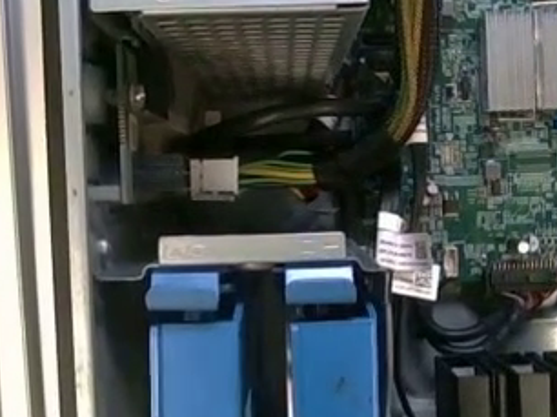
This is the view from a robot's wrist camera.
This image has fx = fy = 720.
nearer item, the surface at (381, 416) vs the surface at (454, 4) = surface at (381, 416)
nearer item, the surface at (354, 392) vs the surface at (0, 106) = surface at (354, 392)
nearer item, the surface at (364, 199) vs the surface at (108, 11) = surface at (108, 11)
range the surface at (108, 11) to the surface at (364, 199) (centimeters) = 15.8
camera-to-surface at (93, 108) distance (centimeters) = 16.5
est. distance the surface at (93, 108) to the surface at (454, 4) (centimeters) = 18.8
